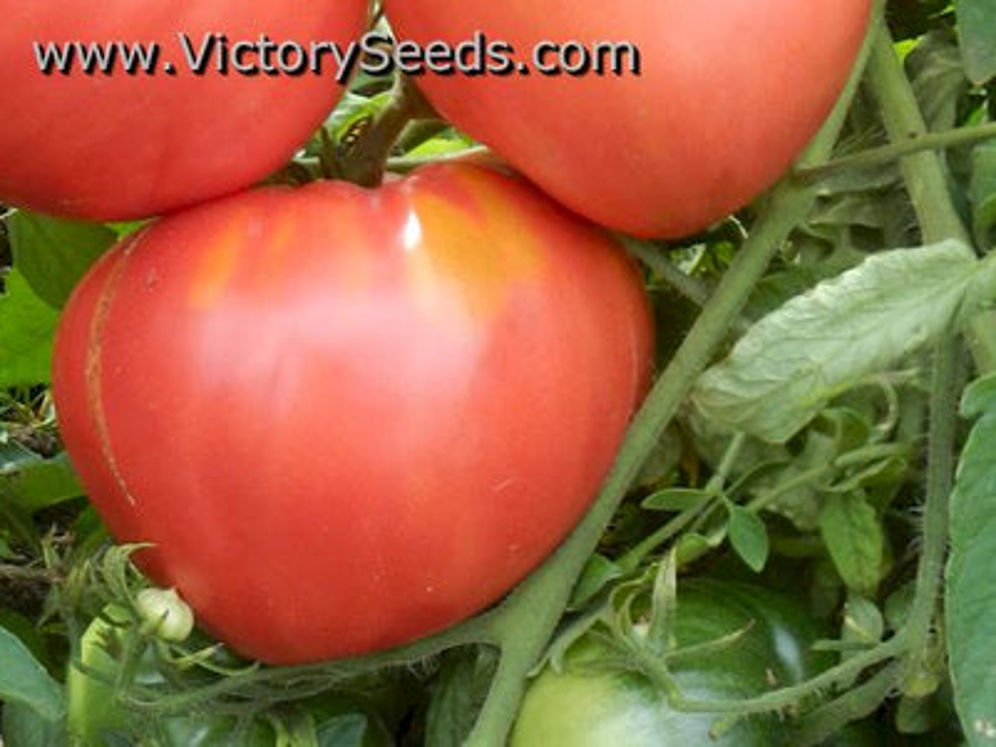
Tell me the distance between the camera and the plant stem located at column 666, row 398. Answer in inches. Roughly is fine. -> approx. 17 in
